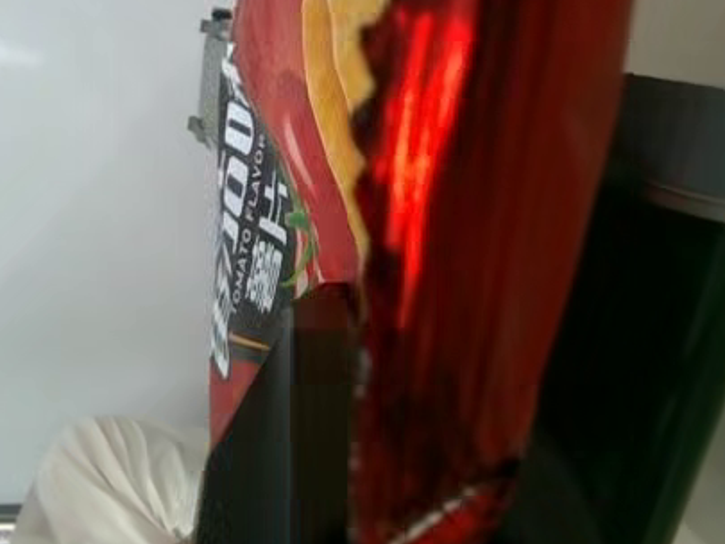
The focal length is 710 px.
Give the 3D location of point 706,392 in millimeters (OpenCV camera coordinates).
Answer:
(49, 17, 108)

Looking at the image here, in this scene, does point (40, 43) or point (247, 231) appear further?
point (40, 43)

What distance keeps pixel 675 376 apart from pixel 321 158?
2.36 inches

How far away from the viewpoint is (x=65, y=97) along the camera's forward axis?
826 mm

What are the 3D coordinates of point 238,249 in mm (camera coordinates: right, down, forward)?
(-27, -5, 152)

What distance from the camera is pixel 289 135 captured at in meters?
0.101

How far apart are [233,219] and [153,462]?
27.11 inches

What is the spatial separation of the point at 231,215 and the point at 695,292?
9.3cm

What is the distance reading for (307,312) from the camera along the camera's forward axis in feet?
0.267

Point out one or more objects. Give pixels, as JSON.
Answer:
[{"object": "bag", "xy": [469, 170]}]

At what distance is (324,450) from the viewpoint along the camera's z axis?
0.224ft

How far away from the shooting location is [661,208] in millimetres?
101

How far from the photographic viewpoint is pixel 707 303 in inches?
4.05

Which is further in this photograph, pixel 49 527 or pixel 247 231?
pixel 49 527

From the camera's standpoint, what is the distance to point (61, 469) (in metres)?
0.779

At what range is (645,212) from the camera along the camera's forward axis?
103 mm
